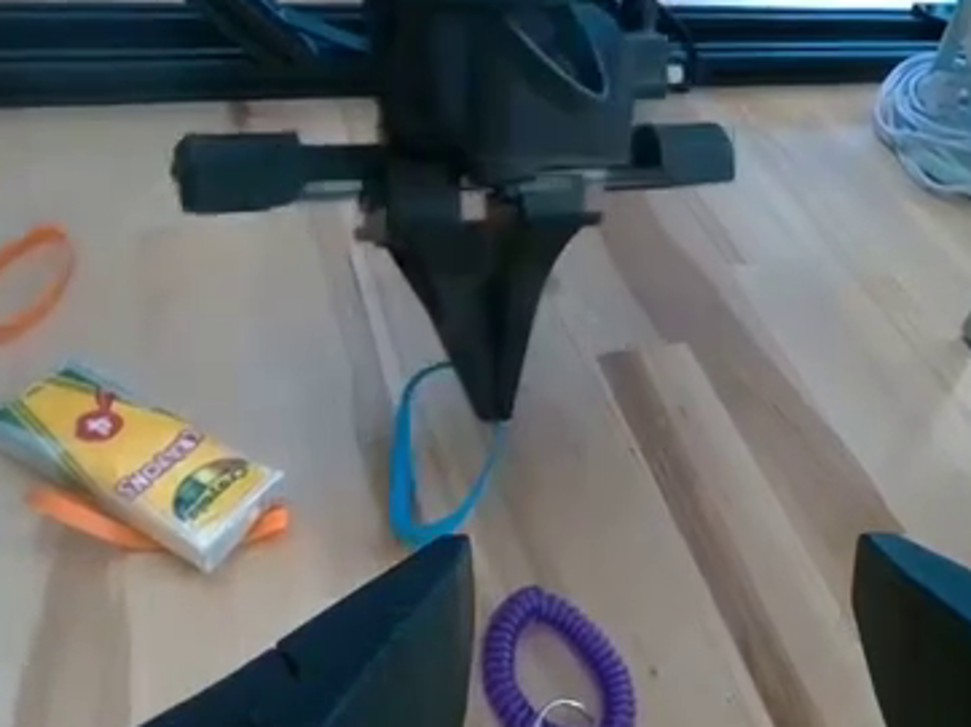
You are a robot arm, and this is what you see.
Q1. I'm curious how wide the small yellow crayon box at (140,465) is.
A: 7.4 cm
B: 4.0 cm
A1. B

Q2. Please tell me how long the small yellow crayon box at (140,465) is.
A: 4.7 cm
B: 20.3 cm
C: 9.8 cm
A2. C

